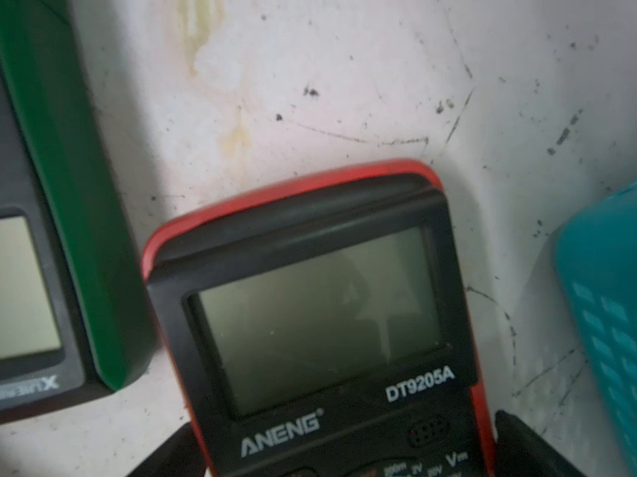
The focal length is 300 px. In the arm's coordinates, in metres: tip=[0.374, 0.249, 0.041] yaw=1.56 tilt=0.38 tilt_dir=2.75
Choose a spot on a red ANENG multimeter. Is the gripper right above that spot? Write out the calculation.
Red ANENG multimeter: at (297, 430)
Spot straight below the gripper: (348, 436)
Gap right in the image ≈ -0.015 m
Gap up in the image ≈ 0.011 m
Image right, in the arm's axes = (cos(yaw), sin(yaw)) = (cos(1.56), sin(1.56)) = (0.011, 1.000)
Image up, in the arm's axes = (-sin(yaw), cos(yaw)) = (-1.000, 0.011)
Move = gap right * image right + gap up * image up = -0.015 * (0.011, 1.000) + 0.011 * (-1.000, 0.011) = (-0.011, -0.015) m
Goal = tip + move = (0.374, 0.249) + (-0.011, -0.015) = (0.363, 0.234) m
Distance to move = sqrt((-0.011)^2 + (-0.015)^2) = 0.019 m
Lined up (within 0.02 m)? 0.019 < 0.02, so yes
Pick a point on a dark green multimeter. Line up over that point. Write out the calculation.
Dark green multimeter: at (37, 337)
Spot straight below the gripper: (348, 436)
Gap right in the image ≈ -0.086 m
Gap up in the image ≈ 0.032 m
Image right, in the arm's axes = (cos(yaw), sin(yaw)) = (cos(1.56), sin(1.56)) = (0.011, 1.000)
Image up, in the arm's axes = (-sin(yaw), cos(yaw)) = (-1.000, 0.011)
Move = gap right * image right + gap up * image up = -0.086 * (0.011, 1.000) + 0.032 * (-1.000, 0.011) = (-0.033, -0.086) m
Goal = tip + move = (0.374, 0.249) + (-0.033, -0.086) = (0.341, 0.163) m
Distance to move = sqrt((-0.033)^2 + (-0.086)^2) = 0.092 m
Already lined up (within 0.02 m)? 0.092 >= 0.02, so no
